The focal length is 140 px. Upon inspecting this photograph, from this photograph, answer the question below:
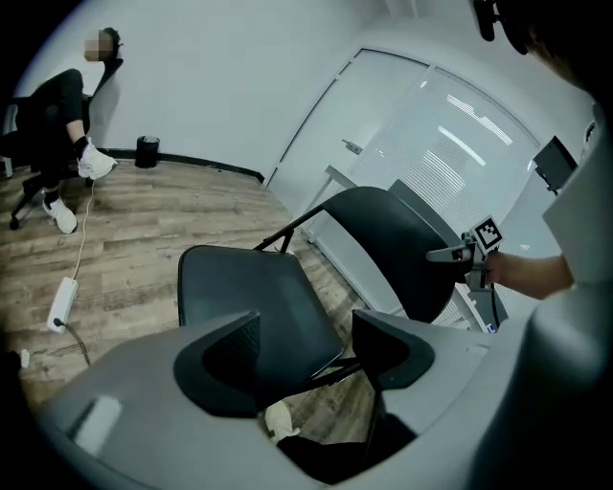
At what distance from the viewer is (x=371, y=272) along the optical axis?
1282mm

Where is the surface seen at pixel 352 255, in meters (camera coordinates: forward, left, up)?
(1.370, -0.464, -0.118)

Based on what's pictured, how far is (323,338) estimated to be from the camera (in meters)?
0.35

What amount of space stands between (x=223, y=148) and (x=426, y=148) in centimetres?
203.0

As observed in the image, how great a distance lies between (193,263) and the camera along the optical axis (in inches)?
11.40

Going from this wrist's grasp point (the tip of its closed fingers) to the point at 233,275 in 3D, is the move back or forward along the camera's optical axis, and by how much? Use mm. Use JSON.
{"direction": "forward", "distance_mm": 229}

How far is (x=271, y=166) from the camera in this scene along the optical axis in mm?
1842

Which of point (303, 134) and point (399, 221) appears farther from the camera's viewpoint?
point (303, 134)

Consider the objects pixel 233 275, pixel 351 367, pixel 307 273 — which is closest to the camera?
pixel 351 367

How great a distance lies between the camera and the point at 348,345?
2.762 feet

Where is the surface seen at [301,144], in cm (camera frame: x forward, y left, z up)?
(157.2, 5.2, 120.4)

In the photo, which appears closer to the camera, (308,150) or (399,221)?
(399,221)

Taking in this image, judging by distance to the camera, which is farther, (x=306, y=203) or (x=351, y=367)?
(x=306, y=203)

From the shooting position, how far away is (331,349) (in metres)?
0.33

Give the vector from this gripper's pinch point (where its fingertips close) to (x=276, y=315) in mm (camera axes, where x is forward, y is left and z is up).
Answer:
(220, 79, -125)

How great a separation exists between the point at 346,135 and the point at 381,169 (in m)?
0.55

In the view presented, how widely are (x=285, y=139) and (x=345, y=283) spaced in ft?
6.26

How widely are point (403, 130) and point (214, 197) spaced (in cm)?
178.3

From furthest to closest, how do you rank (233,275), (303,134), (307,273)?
(303,134) > (307,273) > (233,275)

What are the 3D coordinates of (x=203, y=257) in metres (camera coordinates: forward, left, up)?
(0.316, 0.254, -0.037)

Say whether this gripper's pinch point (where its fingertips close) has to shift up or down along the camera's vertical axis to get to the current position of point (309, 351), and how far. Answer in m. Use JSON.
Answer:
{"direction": "down", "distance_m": 0.210}

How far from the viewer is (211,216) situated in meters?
0.97

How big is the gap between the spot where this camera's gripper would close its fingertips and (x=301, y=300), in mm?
322

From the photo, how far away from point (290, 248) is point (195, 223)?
2.528 ft

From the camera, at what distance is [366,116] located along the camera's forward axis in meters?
1.09

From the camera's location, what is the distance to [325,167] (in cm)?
143.3

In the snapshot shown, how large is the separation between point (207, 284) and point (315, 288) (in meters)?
0.90
